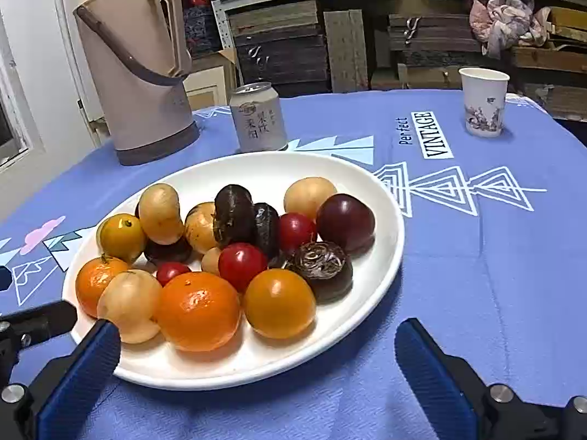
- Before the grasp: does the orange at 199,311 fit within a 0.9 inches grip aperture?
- no
